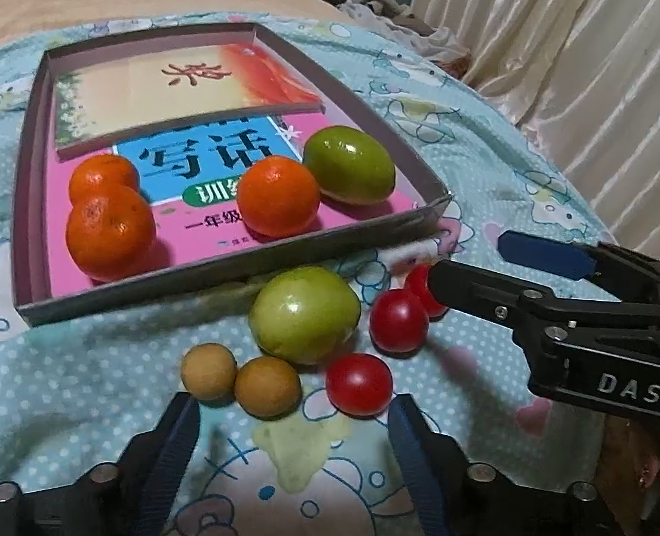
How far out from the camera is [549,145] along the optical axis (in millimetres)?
1243

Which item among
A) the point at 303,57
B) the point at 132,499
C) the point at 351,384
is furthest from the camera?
the point at 303,57

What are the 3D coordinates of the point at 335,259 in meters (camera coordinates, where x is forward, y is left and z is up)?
(0.183, -0.003, 0.004)

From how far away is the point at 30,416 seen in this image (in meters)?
0.089

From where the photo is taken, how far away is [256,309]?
14.6 cm

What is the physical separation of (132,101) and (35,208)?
0.378ft

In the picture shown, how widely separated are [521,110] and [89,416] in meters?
1.576

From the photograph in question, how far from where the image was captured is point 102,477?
0.061m

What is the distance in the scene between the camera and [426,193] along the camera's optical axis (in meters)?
0.224

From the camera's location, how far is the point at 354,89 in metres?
0.327

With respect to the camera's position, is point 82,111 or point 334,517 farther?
point 82,111

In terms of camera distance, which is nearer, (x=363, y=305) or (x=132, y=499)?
(x=132, y=499)

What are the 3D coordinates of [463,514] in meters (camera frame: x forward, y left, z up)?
(0.060, -0.029, -0.050)

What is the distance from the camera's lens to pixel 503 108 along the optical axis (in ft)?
4.149

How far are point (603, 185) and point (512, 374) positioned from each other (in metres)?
1.395

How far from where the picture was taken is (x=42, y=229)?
14.9cm

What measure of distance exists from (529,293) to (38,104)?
316mm

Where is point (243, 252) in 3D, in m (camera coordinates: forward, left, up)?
(0.140, 0.033, 0.006)

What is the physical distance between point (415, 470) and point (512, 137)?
0.411 meters

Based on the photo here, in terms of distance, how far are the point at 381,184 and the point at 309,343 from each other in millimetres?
99

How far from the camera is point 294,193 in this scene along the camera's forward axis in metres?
0.170

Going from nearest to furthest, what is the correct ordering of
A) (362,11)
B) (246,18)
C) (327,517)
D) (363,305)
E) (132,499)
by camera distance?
(132,499) < (327,517) < (363,305) < (246,18) < (362,11)

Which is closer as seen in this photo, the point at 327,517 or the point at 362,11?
the point at 327,517
